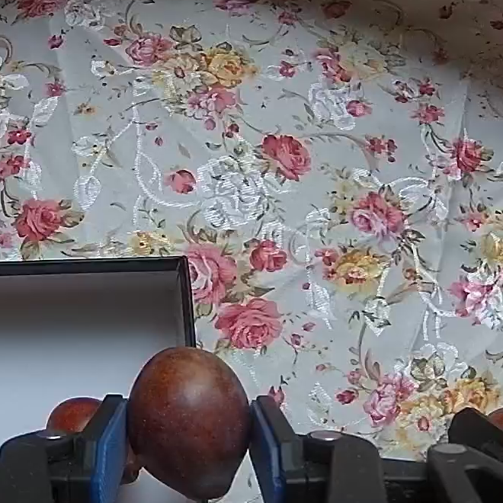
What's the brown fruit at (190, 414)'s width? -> Approximately 1.2 inches.
